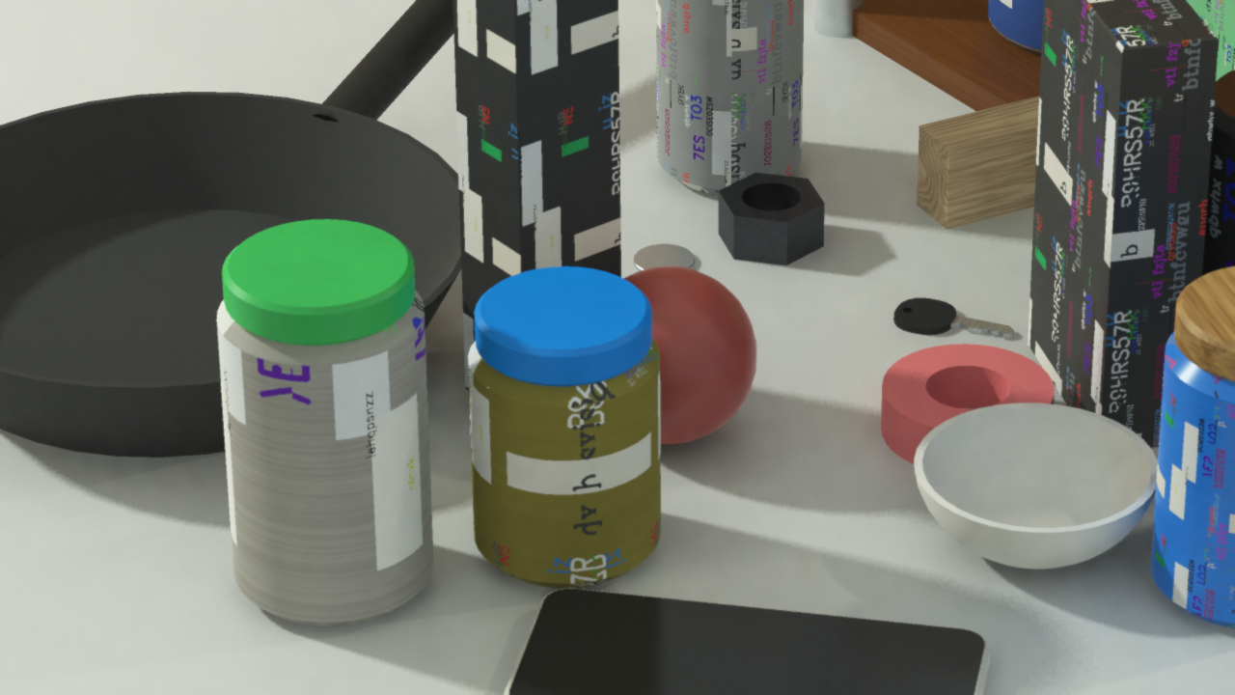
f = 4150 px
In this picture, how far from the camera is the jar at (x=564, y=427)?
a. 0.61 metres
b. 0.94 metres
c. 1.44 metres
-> c
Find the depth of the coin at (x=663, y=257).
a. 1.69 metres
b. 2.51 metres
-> a
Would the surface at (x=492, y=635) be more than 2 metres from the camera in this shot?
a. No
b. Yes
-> a
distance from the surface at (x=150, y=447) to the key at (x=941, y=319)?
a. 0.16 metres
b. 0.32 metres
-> b
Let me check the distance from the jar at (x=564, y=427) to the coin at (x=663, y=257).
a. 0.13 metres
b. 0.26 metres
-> b
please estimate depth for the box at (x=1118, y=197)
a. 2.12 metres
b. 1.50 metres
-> b
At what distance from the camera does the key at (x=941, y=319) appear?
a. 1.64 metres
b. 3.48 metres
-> a
